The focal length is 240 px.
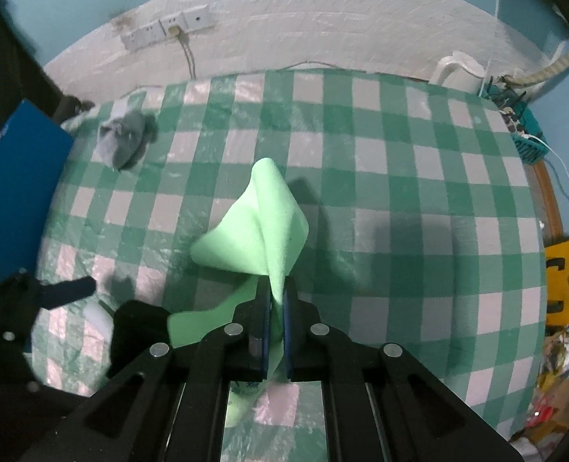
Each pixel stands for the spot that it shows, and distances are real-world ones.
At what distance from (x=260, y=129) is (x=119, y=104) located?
0.205m

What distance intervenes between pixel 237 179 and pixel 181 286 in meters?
0.102

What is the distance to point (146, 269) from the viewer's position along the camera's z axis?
0.591 feet

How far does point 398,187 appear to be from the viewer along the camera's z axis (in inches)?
7.36

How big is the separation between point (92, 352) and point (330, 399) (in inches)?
9.12

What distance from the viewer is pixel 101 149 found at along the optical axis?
0.577ft

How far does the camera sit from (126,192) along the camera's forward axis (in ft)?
0.658

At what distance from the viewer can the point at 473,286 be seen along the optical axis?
6.04 inches

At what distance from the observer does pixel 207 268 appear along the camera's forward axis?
179mm

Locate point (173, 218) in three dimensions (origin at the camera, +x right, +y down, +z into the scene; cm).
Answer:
(-9.7, -1.0, 19.3)

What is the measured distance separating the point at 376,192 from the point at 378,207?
0.044ft

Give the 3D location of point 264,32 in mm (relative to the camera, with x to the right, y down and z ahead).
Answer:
(-55, -606, 540)

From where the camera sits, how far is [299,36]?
550 mm

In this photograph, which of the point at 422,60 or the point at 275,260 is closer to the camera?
the point at 275,260

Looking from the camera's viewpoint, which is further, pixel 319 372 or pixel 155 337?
pixel 155 337

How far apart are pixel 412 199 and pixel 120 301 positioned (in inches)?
10.80

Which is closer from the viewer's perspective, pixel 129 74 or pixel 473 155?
pixel 473 155

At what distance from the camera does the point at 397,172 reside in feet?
0.624

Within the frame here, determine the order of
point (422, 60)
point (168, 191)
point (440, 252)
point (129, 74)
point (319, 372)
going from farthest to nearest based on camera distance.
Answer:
point (129, 74) → point (422, 60) → point (168, 191) → point (440, 252) → point (319, 372)

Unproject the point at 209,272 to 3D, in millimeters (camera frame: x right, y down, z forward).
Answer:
(-58, 33, 178)

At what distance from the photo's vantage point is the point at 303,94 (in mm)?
206

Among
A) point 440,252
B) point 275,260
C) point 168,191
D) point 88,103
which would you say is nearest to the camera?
point 275,260

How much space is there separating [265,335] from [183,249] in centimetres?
13.3
